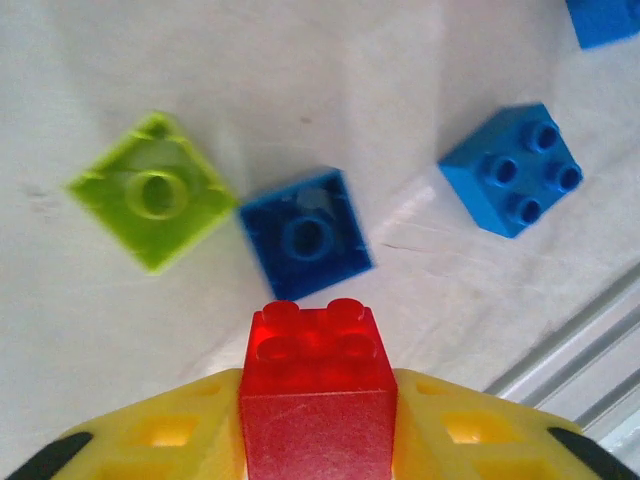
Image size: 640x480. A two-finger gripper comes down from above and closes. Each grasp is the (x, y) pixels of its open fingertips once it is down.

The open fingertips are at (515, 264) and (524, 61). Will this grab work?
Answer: Yes

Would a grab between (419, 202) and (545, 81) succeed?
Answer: Yes

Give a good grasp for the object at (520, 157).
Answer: [[441, 221], [560, 117]]

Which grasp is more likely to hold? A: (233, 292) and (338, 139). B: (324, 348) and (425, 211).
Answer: A

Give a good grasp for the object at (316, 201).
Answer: [[246, 334], [259, 116]]

